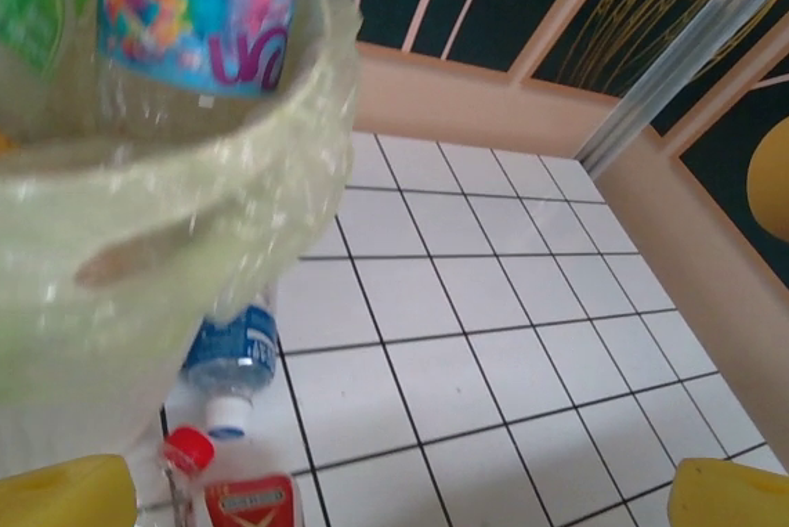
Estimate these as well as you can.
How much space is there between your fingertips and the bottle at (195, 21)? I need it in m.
0.168 meters
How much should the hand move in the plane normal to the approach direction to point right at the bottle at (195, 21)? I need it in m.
Left: 0.070 meters, up: 0.070 meters
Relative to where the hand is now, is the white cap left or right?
Left
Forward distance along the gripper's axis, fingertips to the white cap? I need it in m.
0.220 meters
